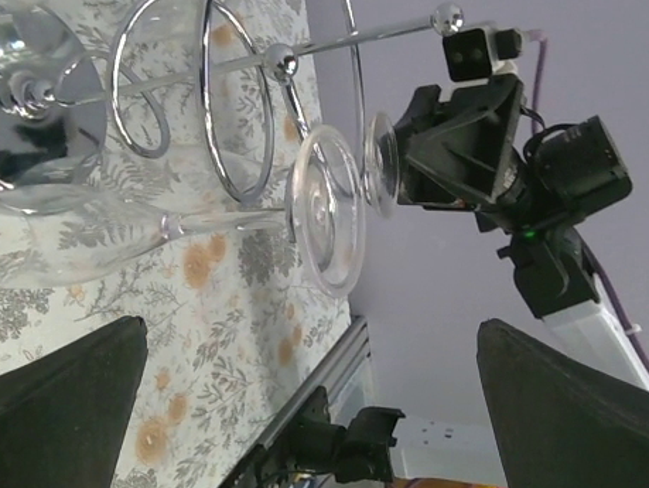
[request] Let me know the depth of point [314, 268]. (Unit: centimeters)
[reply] roughly 20.8 cm
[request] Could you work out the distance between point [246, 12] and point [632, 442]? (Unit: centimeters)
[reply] roughly 68.2 cm
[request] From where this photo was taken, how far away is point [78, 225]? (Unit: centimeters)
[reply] roughly 43.1 cm
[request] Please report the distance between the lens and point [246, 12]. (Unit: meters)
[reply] roughly 0.668 m
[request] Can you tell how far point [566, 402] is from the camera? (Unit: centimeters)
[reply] roughly 9.4 cm
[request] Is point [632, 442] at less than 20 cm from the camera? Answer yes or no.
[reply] yes
